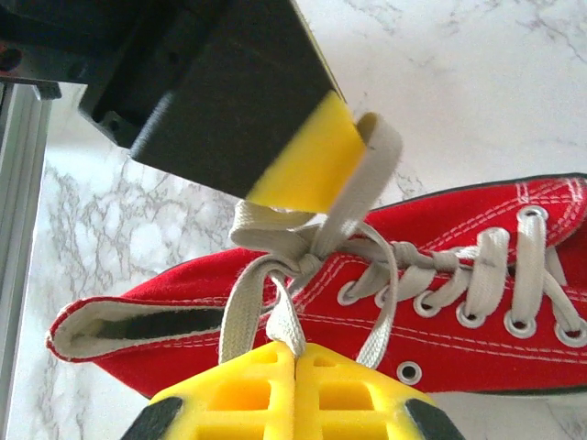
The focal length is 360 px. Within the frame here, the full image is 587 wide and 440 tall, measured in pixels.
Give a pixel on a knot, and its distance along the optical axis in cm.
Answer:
(307, 252), 11.6 cm

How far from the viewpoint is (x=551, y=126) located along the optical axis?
0.626ft

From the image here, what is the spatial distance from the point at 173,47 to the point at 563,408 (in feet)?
0.61

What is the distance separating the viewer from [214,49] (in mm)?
83

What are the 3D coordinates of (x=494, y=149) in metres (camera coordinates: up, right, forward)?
(0.039, 0.108, 0.192)

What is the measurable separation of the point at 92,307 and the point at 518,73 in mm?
247

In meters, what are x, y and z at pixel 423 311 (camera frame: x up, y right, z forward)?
(-0.031, 0.045, 0.124)

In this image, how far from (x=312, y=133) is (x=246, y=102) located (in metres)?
0.02

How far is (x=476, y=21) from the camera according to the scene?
232 millimetres

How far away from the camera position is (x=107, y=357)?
124mm

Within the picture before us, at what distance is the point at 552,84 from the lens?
0.20 m

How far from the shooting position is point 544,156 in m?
0.18

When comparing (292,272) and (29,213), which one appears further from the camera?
(29,213)

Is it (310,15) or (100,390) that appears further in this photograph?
(310,15)

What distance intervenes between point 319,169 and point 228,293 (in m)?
0.07

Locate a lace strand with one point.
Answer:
[287, 325]

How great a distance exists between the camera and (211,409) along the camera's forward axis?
0.208 feet

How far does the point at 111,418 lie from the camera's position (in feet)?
0.58

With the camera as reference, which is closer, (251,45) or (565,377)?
(251,45)
